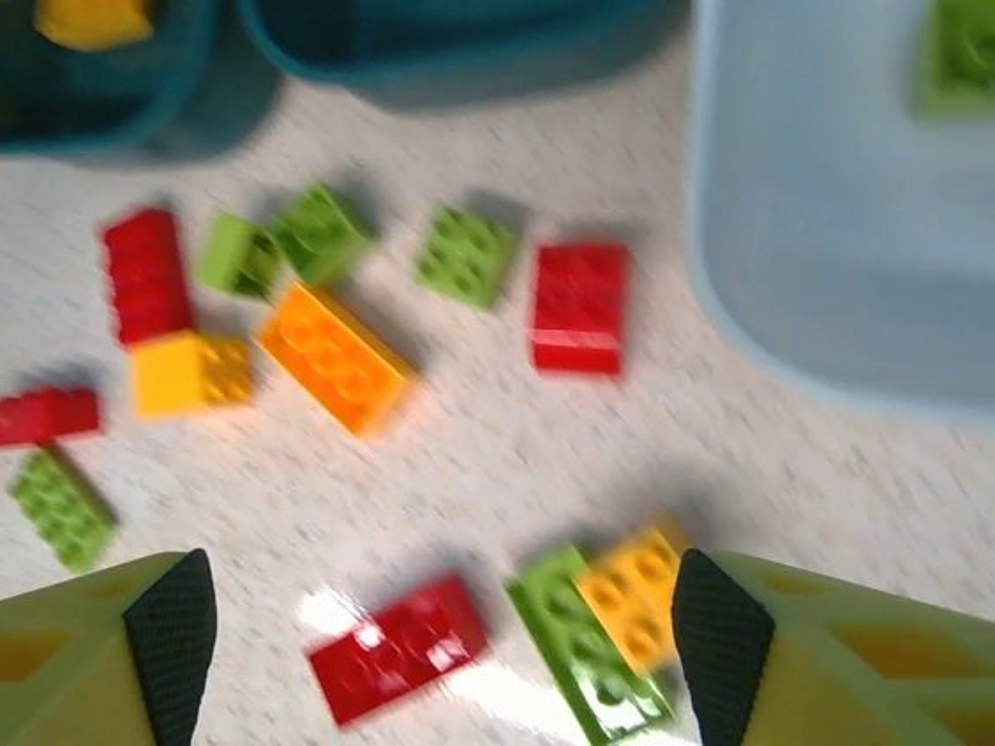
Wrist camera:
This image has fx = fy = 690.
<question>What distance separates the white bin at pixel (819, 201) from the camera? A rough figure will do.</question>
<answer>The camera is separated from the white bin at pixel (819, 201) by 0.23 metres.</answer>
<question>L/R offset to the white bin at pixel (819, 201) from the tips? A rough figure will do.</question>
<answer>The lateral shift required before the jaws line up with the white bin at pixel (819, 201) is 0.13 metres right.</answer>
